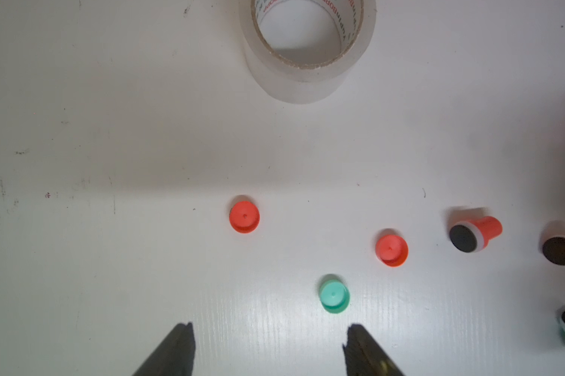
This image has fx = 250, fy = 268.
If the photo were rotated 180 degrees, would the red cap seen at (245, 217) be to the right or left of the small green cap seen at (335, 297)?
right
Viewing this photo on a small screen that starts at the top and scrolls down, which of the small green cap seen at (335, 297) or the red cap seen at (245, 217) comes into view first?
the red cap
Placing cropped thumbnails of the red cap seen at (245, 217) and the small green cap seen at (335, 297) side by side in their original left-to-right order, which would be at the left end, the small green cap seen at (335, 297) or the red cap seen at (245, 217)?
the red cap
